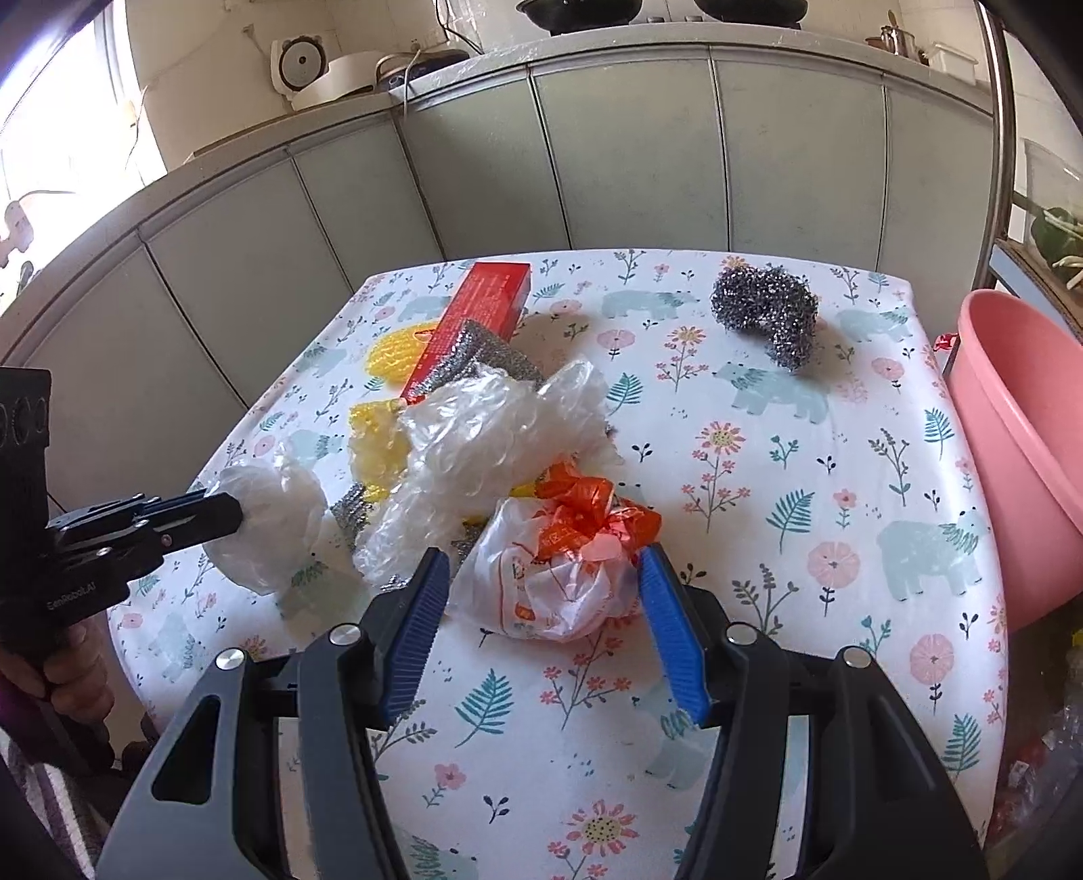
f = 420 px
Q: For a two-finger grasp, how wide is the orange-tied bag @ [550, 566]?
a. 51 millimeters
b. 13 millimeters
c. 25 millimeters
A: a
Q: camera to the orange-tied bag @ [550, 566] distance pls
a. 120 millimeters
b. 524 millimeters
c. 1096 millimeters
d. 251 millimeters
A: a
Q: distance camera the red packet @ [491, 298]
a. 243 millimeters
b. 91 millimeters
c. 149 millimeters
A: a
